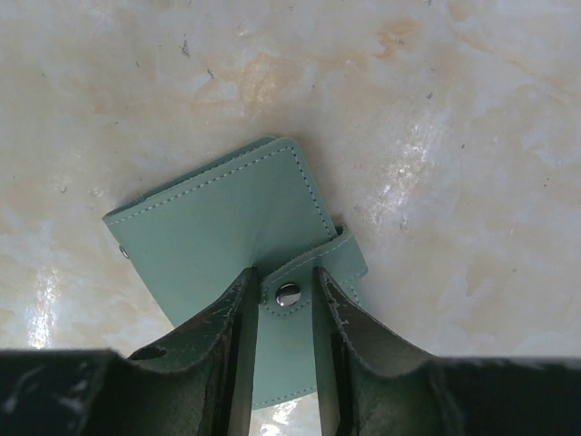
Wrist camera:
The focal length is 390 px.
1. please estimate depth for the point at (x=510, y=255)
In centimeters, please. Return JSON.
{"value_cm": 15.9}
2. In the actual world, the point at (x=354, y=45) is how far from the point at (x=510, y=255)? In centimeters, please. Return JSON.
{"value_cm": 10.4}
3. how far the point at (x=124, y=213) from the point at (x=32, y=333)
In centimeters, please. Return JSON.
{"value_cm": 8.9}
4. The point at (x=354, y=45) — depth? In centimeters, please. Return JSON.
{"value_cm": 13.4}
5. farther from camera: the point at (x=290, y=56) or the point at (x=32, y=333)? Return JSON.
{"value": "point at (x=32, y=333)"}
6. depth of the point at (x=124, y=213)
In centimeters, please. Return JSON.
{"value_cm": 14.9}
